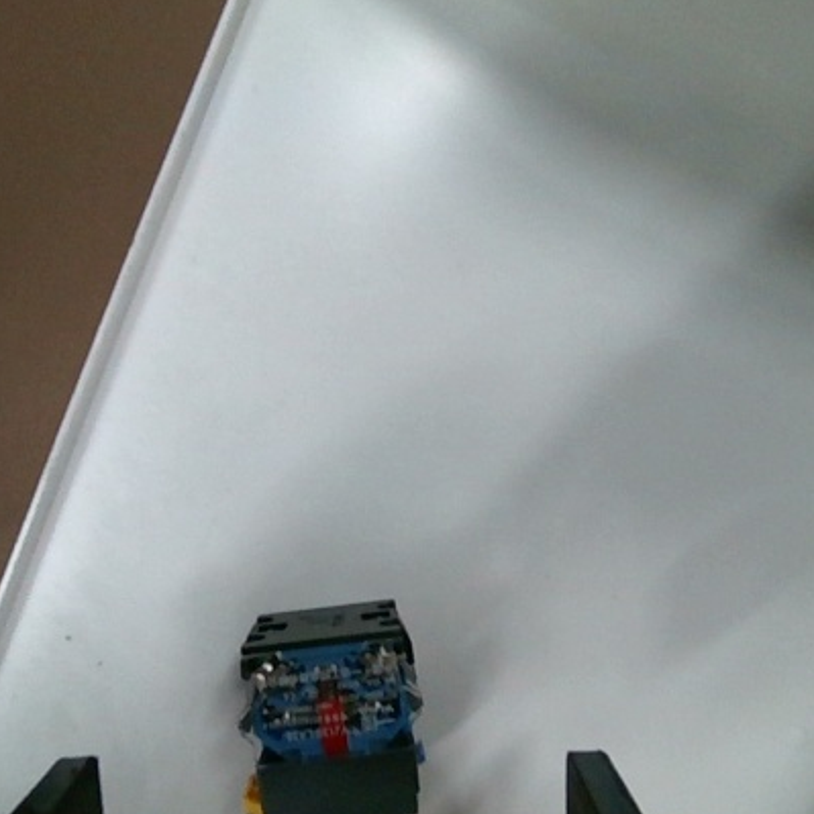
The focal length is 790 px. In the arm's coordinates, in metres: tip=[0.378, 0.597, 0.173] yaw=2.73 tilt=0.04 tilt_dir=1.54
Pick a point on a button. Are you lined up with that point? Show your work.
Button: at (331, 766)
Spot straight below the gripper: (334, 765)
Gap right in the picture: about 0.000 m
Gap up in the picture: about 0.001 m
Picture right, in the arm's axes = (cos(yaw), sin(yaw)) = (cos(2.73), sin(2.73)) = (-0.916, 0.400)
Picture up, in the arm's axes = (-sin(yaw), cos(yaw)) = (-0.400, -0.916)
Move = gap right * picture right + gap up * picture up = 0.000 * (-0.916, 0.400) + 0.001 * (-0.400, -0.916) = (0.000, -0.001) m
Target = tip + move = (0.378, 0.597) + (0.000, -0.001) = (0.378, 0.596) m
Length of the move = sqrt(0.000^2 + (-0.001)^2) = 0.001 m
Lined up (within 0.02 m)? 0.001 < 0.02, so yes
